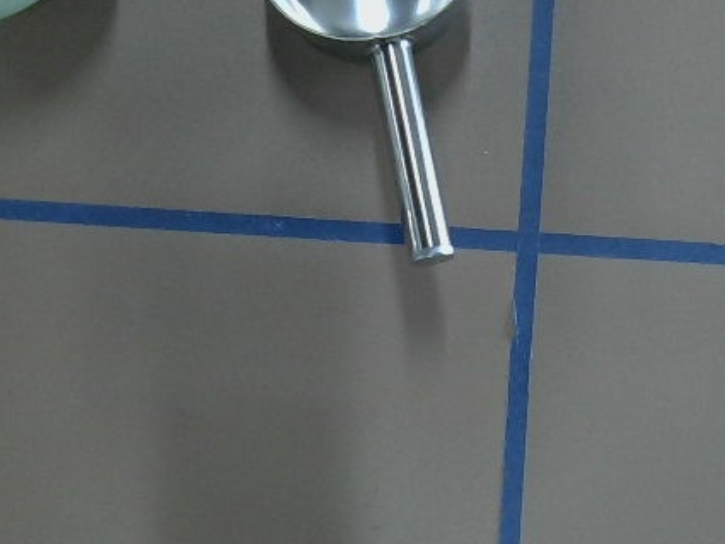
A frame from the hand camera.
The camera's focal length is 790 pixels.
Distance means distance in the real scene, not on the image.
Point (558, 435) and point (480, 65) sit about 18 centimetres from each other.
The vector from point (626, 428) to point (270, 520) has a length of 17 centimetres.
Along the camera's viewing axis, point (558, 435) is 36 centimetres out.
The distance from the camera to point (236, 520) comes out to 37 centimetres.
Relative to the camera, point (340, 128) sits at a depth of 38 centimetres.
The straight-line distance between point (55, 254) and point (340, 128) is 15 centimetres.
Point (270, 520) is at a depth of 37 centimetres.
